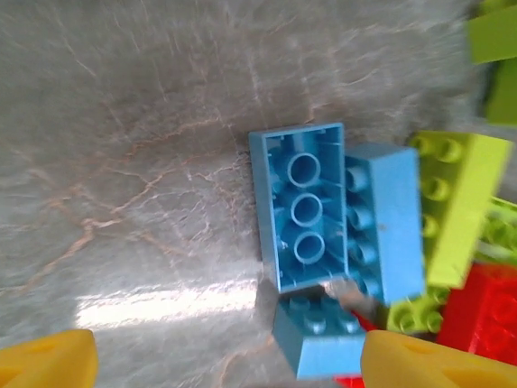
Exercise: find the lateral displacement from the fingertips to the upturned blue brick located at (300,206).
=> right by 2.9 cm
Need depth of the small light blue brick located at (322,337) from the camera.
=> ~14.7 cm
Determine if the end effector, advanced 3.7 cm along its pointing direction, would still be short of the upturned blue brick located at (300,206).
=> yes
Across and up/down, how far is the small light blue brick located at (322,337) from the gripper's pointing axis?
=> right by 3.9 cm and down by 3.8 cm
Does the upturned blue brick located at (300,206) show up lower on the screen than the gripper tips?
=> no
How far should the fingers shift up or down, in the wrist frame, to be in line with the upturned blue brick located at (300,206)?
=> up by 1.2 cm
